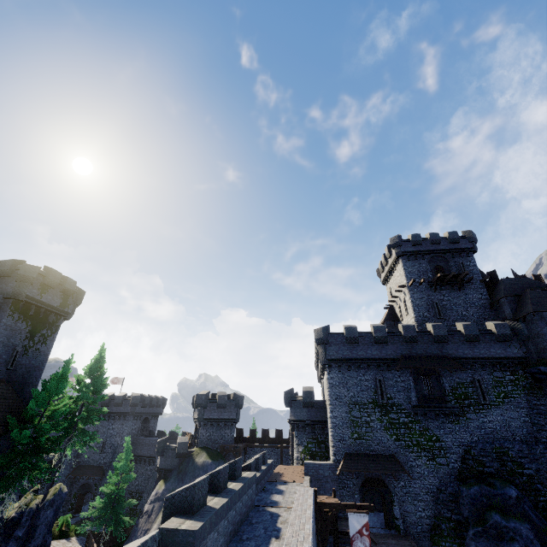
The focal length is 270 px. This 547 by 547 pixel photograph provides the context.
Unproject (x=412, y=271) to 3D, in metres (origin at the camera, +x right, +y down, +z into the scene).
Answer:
(19.73, -0.30, 38.84)

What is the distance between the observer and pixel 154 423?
179 feet

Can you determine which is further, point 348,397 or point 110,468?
point 110,468

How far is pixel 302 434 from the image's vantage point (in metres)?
31.8

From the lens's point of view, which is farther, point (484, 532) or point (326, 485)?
point (326, 485)

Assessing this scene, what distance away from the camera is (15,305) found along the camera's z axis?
26.8 m

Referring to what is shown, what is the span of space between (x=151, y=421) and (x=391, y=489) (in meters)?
46.7

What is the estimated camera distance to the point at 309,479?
24.1 m

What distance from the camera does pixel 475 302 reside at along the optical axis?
117ft

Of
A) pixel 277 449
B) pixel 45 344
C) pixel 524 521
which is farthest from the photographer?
pixel 277 449

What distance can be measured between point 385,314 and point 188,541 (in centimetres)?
4004

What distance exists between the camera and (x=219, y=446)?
38344mm

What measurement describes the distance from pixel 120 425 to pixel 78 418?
25.2 m

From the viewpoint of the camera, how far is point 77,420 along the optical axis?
27141mm

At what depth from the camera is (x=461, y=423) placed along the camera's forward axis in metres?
25.5

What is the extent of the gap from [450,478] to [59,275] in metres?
43.6

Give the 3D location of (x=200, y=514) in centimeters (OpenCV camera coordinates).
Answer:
(-269, 887, 1009)

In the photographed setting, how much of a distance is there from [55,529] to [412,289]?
52.2 metres

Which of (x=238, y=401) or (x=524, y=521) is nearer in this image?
(x=524, y=521)

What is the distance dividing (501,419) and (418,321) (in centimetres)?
1277

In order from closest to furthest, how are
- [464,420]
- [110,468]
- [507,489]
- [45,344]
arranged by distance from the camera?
[507,489], [464,420], [45,344], [110,468]

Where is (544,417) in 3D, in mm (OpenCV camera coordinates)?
(24479, 13032, 24750)

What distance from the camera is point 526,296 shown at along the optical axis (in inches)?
1227
